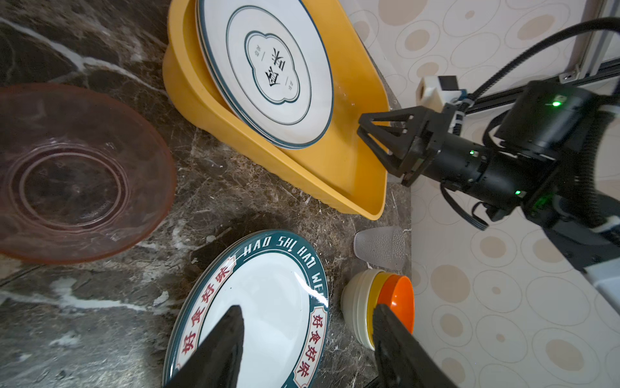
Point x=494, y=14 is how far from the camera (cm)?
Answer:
roughly 48.8 cm
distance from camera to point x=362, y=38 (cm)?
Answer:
roughly 57.3 cm
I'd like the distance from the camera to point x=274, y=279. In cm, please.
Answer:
roughly 26.8 cm
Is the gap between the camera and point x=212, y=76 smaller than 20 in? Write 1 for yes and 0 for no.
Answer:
1
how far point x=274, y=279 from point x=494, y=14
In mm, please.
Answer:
roughly 700 mm
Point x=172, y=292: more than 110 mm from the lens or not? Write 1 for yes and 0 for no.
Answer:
1
